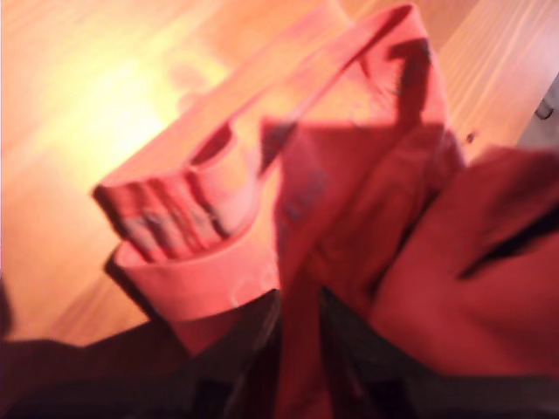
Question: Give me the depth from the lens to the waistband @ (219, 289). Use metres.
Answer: 0.130

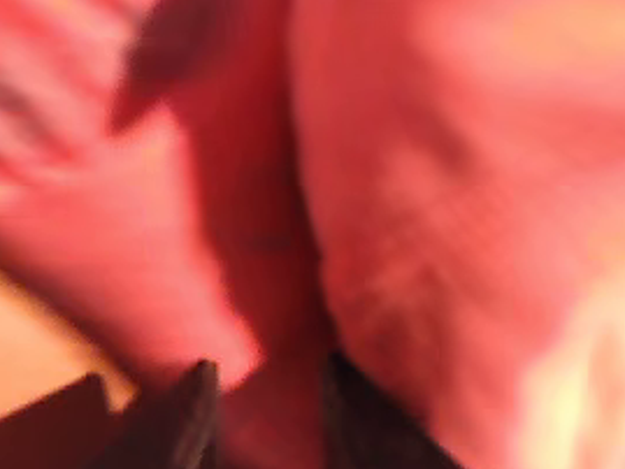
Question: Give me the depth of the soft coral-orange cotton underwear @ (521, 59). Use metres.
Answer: 0.133

